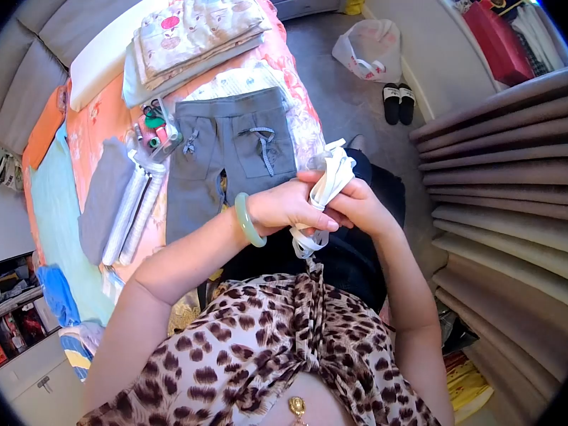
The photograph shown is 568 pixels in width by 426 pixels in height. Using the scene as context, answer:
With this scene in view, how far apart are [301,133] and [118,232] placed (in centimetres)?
54.2

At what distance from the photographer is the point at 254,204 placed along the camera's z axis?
0.26m

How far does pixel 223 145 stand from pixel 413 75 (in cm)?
113.6

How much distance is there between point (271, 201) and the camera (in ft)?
0.87

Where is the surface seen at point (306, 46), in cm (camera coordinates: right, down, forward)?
(12.7, -90.0, 92.0)

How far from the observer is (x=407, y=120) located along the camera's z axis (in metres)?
0.97

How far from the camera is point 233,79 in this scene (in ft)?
1.46

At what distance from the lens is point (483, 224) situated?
61.7cm

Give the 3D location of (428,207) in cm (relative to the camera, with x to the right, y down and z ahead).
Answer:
(76.2, -2.9, 96.6)

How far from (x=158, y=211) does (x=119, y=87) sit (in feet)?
1.53

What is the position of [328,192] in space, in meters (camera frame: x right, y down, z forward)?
(0.056, -0.025, 0.268)

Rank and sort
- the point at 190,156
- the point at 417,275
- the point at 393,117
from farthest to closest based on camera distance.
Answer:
the point at 393,117 > the point at 190,156 > the point at 417,275

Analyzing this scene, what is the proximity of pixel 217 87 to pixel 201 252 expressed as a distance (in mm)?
408

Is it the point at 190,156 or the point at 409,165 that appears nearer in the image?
the point at 190,156

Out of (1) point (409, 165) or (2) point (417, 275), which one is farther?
(1) point (409, 165)

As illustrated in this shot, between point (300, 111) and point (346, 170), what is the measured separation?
0.30 meters

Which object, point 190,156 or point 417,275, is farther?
point 190,156

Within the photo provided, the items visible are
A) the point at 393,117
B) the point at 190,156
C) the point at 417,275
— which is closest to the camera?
the point at 417,275

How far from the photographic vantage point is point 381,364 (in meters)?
0.20

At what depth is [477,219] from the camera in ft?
2.13

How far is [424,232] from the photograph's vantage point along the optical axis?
1.01 meters

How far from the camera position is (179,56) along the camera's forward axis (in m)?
0.38

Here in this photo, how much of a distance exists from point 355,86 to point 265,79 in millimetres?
755
